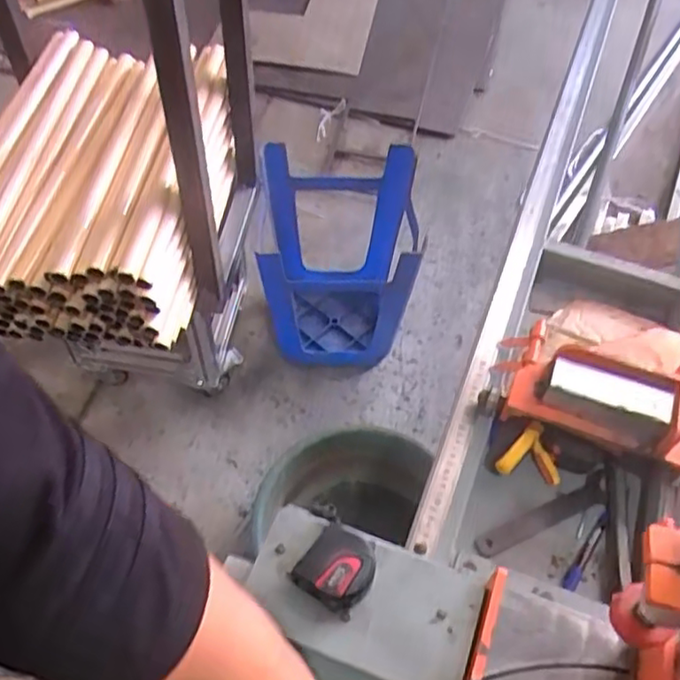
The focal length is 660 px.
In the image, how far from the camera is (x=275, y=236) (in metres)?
1.503

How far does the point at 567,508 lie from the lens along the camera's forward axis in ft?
2.590

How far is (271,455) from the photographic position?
145.2 cm

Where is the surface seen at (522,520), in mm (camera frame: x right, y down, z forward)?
(215, 212, 781)

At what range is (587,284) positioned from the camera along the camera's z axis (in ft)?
3.254

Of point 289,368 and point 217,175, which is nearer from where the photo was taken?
point 217,175

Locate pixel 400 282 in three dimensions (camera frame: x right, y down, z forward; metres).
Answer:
(0.119, -0.114, 1.305)

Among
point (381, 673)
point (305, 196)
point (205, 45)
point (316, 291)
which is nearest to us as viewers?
point (381, 673)

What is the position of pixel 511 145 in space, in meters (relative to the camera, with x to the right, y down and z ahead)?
(0.530, -0.601, 2.051)

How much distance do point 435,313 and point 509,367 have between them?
2.789ft

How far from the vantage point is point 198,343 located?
128.9cm

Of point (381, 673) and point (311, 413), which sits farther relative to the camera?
point (311, 413)

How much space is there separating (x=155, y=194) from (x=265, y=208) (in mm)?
461

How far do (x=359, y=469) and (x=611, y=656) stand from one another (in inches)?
32.46

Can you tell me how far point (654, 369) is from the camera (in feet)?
2.381

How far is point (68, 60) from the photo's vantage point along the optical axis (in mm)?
1213

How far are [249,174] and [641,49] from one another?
1.027 meters

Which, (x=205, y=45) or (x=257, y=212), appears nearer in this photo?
(x=205, y=45)

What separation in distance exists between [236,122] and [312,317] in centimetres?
55.2

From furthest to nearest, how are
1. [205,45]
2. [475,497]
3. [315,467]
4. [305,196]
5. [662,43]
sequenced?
[662,43], [305,196], [315,467], [205,45], [475,497]

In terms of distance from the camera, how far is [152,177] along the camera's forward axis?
1.004 metres

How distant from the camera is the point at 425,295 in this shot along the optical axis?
168.7cm

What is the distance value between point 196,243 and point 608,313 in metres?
0.645
